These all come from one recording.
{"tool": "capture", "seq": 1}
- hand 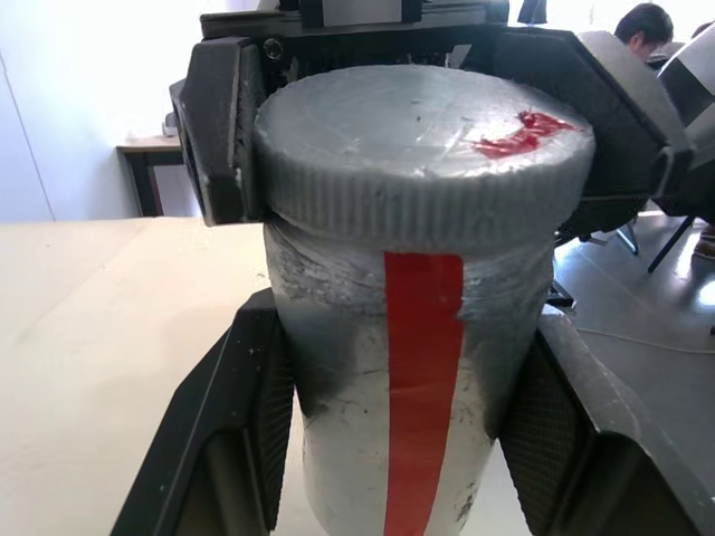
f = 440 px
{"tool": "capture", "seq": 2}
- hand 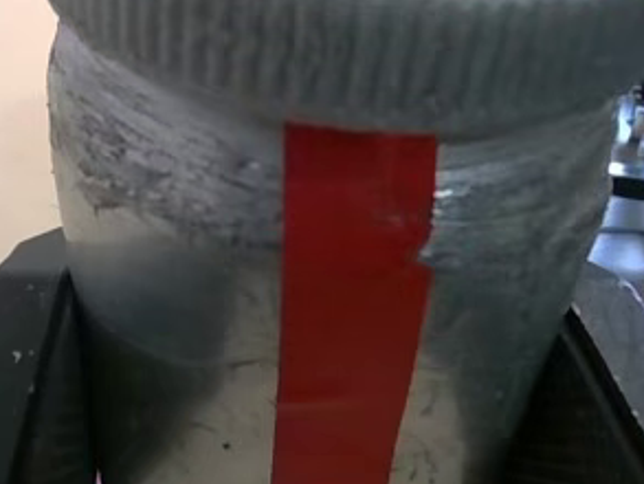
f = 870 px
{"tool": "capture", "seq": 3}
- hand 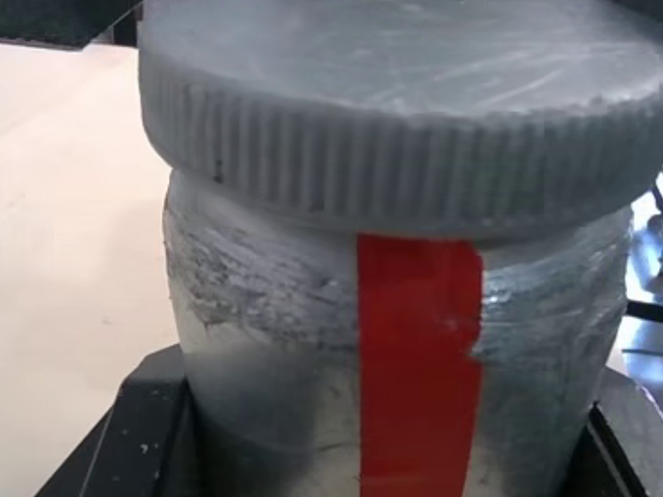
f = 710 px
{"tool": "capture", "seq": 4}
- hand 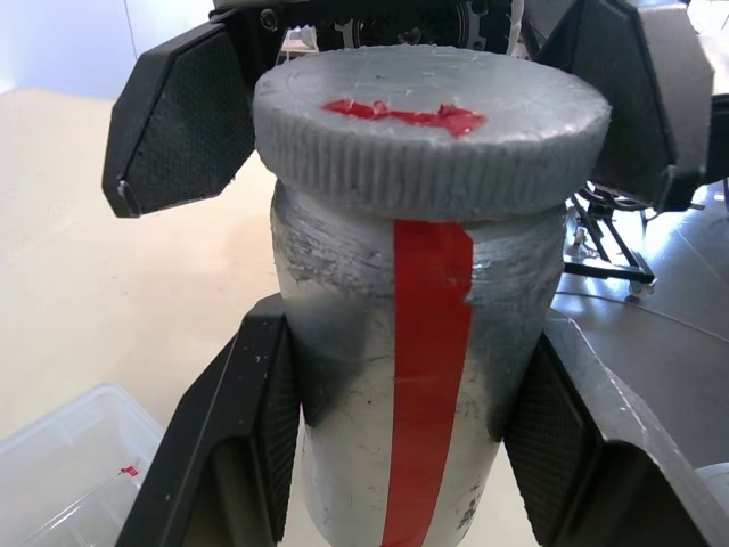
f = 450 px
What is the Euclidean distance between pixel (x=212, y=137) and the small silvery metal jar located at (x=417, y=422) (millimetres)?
57 mm
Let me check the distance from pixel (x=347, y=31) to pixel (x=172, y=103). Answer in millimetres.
59 mm
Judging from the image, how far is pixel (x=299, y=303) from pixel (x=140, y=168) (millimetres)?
29 mm
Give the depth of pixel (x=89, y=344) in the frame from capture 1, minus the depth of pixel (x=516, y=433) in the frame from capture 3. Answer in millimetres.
293 mm
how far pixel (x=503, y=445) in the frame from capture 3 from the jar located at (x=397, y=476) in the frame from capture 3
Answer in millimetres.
10 mm
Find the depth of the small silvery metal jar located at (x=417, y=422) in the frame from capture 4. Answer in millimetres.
68 mm
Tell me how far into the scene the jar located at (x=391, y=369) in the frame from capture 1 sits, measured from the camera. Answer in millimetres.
63 mm
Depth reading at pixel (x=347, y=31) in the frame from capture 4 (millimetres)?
109 mm
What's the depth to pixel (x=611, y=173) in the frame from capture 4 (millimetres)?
65 mm
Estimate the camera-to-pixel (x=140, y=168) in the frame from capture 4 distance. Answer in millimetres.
62 mm
